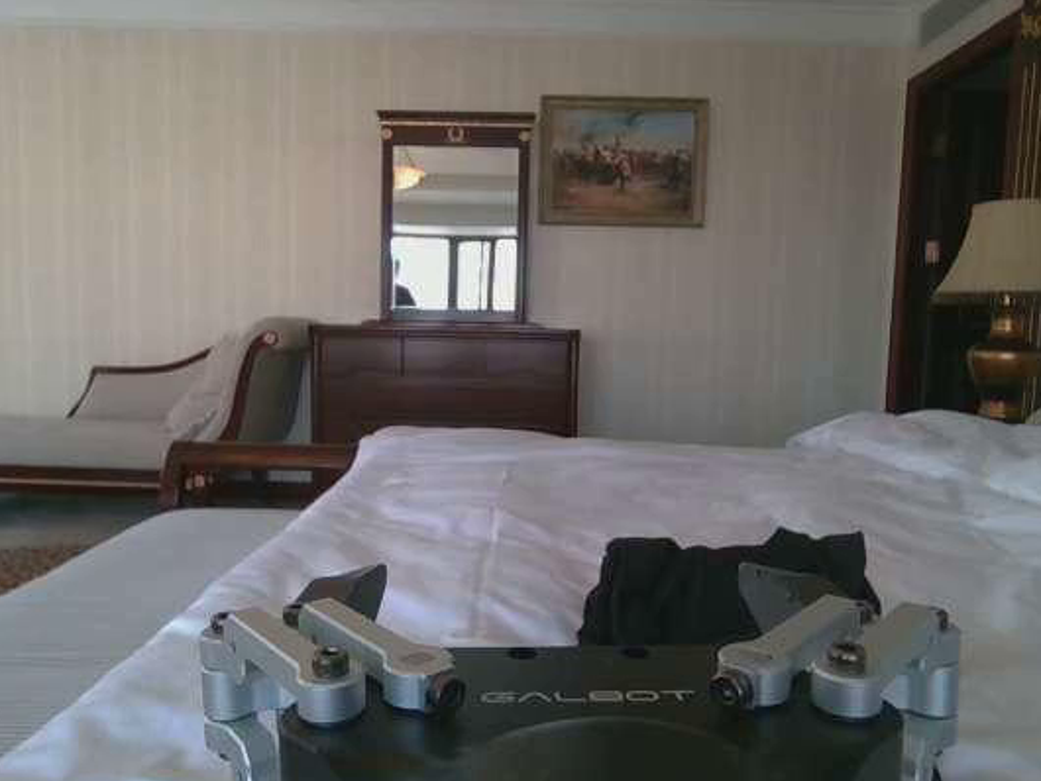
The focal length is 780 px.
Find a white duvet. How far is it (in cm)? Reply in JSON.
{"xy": [1014, 528], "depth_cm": 100.9}
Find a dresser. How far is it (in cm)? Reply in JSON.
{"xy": [382, 373], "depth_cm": 325.8}
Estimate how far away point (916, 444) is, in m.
1.58
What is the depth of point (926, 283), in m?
3.53
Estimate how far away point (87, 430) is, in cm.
325.4
